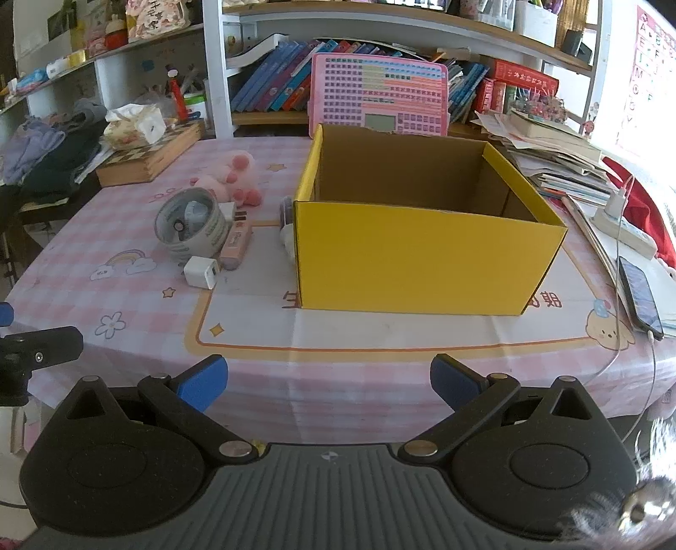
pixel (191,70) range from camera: 690 mm
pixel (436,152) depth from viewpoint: 387 mm
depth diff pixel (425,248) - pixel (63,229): -177 mm
